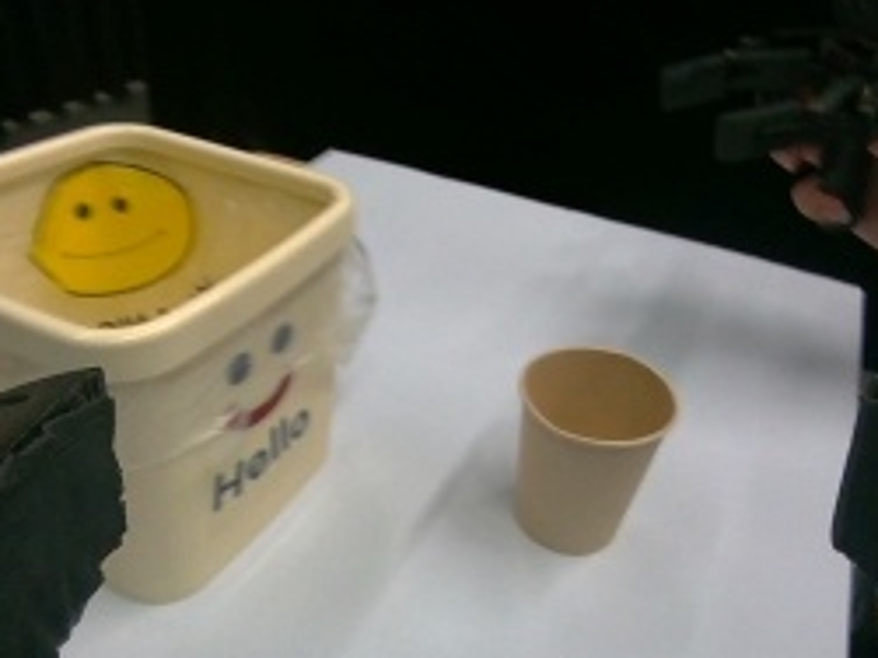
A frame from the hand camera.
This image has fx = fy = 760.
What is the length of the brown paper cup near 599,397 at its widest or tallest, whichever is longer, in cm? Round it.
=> 10
